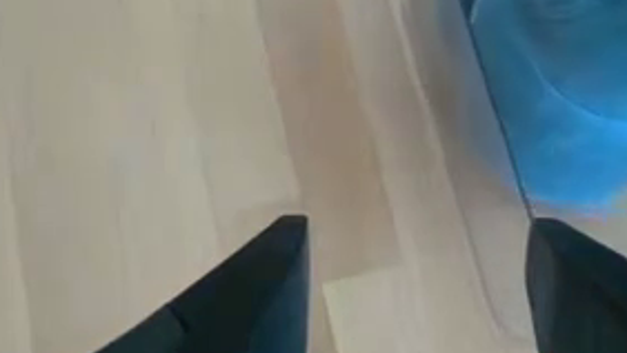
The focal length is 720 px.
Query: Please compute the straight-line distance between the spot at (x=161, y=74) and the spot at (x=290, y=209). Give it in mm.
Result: 103 millimetres
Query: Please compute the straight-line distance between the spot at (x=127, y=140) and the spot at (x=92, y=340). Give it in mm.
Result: 103 millimetres
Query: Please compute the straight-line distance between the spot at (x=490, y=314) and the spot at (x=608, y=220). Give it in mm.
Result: 96 millimetres
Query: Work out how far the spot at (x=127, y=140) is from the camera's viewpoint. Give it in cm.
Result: 38.7 centimetres
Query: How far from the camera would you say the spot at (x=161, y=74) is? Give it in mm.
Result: 399 millimetres
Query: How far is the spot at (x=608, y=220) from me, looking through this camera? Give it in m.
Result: 0.423 metres
